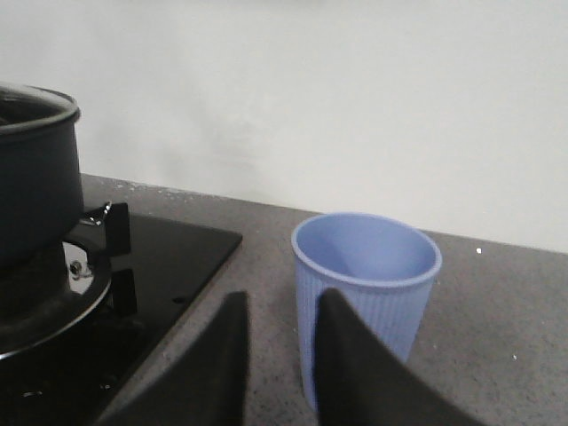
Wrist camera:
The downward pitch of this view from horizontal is 25°.
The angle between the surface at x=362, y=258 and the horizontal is 68°.
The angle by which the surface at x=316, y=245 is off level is 72°.
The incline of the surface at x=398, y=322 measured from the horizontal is 87°.
